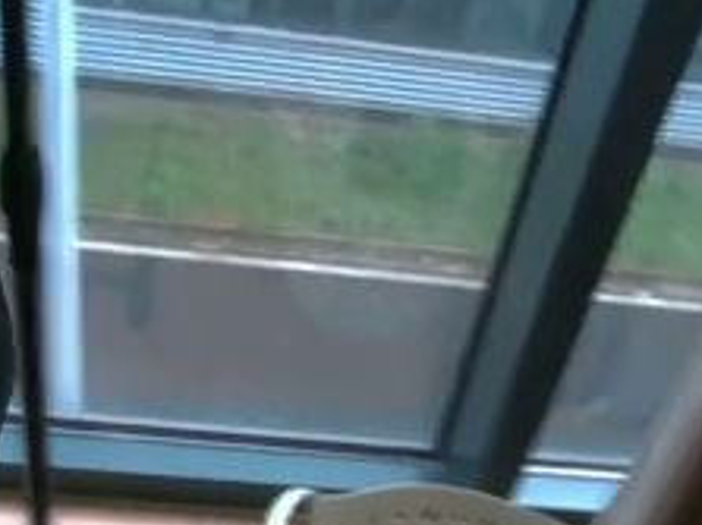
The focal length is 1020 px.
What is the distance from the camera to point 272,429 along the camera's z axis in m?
1.56

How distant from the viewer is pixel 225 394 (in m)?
1.51

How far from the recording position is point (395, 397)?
5.087ft

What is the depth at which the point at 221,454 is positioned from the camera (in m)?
1.48

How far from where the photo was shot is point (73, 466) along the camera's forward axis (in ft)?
4.55

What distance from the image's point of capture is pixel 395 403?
5.117ft
